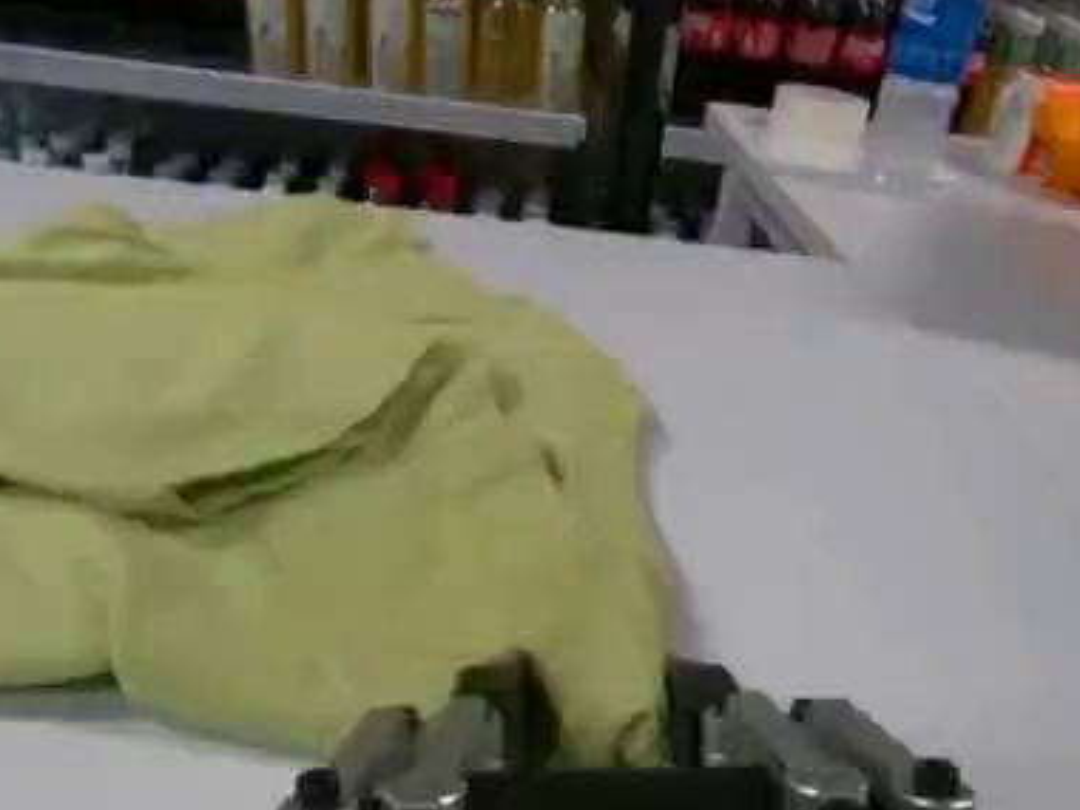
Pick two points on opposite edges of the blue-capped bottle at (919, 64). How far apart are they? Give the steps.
True span ≈ 6.2 cm
Edges: (891, 57), (965, 77)
Span in the image = √((965 − 891)² + (77 − 57)²) = 77 px
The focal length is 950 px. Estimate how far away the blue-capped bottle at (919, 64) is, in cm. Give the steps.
Distance = focal length × true span / span in the image = 950 × 6.2 / 77 = 76.5 cm
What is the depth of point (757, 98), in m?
1.248
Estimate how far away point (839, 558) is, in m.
0.307
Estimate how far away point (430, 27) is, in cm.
115.6
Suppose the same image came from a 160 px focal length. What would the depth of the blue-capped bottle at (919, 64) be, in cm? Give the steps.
Distance = focal length × true span / span in the image = 160 × 6.2 / 77 = 12.9 cm
